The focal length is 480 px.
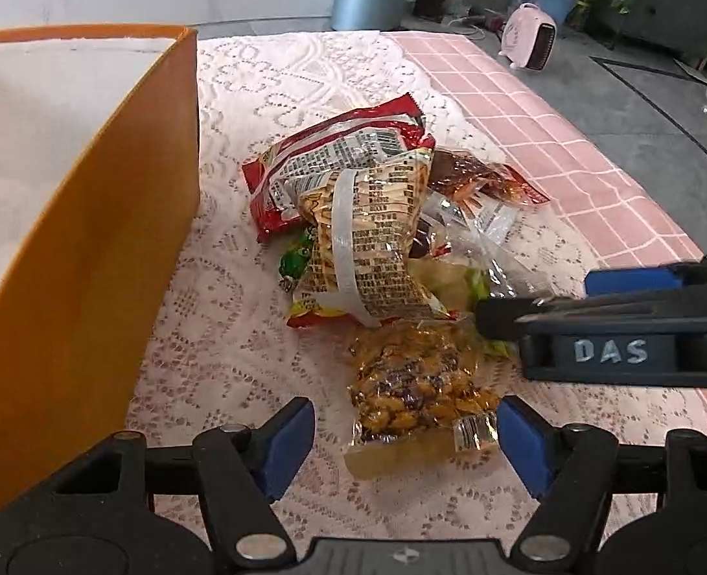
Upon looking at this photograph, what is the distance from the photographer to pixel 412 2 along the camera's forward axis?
1729mm

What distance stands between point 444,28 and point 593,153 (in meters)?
1.560

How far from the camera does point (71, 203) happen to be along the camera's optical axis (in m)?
0.130

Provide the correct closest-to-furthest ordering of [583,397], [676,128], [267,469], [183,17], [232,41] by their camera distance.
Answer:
[267,469] < [583,397] < [232,41] < [183,17] < [676,128]

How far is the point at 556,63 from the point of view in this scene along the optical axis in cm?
170.2

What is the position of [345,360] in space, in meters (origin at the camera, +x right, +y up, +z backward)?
(-0.004, -0.036, -0.237)

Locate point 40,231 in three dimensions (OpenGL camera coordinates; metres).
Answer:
(-0.087, 0.016, -0.114)

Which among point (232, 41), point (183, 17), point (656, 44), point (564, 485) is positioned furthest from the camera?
point (656, 44)

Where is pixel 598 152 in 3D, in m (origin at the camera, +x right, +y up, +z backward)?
(0.241, 0.136, -0.426)

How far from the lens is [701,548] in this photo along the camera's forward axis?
47mm

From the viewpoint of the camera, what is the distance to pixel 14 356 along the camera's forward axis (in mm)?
106

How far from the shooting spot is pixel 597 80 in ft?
5.560

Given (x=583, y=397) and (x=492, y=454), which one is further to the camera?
(x=583, y=397)

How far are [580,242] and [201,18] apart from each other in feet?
5.027

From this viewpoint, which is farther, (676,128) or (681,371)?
(676,128)

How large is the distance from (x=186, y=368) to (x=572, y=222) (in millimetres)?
292

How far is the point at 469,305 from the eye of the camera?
0.236 metres

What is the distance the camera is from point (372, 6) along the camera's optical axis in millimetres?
1396

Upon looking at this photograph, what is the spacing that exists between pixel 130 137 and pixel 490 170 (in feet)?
0.813

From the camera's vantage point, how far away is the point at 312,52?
459 mm

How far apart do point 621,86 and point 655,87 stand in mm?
372

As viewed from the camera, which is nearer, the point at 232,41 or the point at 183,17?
the point at 232,41

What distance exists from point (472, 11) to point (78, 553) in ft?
7.411
